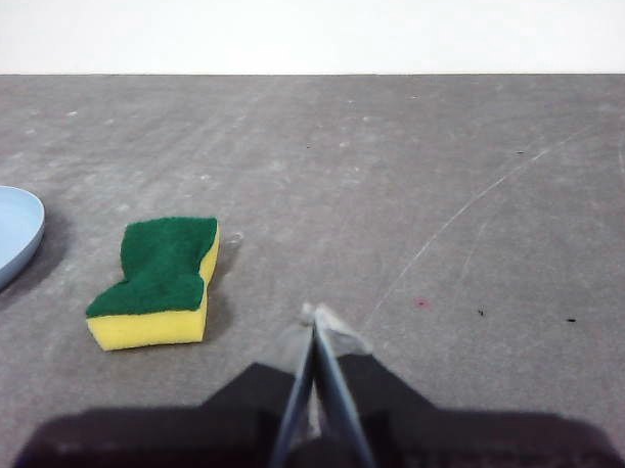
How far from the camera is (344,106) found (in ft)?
2.073

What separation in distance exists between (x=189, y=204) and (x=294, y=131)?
191 millimetres

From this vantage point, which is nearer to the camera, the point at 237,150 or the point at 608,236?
the point at 608,236

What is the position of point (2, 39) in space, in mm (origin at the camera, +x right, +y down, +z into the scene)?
(-566, -357, 842)

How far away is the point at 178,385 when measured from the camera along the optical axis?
26.4 centimetres

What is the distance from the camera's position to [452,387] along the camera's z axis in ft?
0.828

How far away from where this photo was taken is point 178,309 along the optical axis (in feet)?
0.879

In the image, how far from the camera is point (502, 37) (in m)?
0.683

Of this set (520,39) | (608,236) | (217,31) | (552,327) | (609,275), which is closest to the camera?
(552,327)

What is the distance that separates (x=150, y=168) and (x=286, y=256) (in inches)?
9.15

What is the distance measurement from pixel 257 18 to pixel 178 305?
1.989 ft

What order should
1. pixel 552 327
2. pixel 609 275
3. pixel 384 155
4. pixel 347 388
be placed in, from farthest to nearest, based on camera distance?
pixel 384 155 → pixel 609 275 → pixel 552 327 → pixel 347 388

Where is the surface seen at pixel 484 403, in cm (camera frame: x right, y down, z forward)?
(9.0, 8.9, 24.3)

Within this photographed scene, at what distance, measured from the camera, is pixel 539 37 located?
673mm

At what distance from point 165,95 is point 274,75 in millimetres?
184

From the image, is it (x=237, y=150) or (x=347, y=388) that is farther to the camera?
(x=237, y=150)

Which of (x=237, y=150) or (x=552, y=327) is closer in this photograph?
(x=552, y=327)

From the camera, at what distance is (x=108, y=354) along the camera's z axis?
28.7cm

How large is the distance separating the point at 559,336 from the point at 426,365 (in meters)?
0.084

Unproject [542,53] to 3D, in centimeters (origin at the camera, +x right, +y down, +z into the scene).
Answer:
(34.2, -26.9, 68.5)

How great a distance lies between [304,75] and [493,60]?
29.7 cm

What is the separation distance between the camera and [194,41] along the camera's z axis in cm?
77.8

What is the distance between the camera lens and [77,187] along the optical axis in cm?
47.6
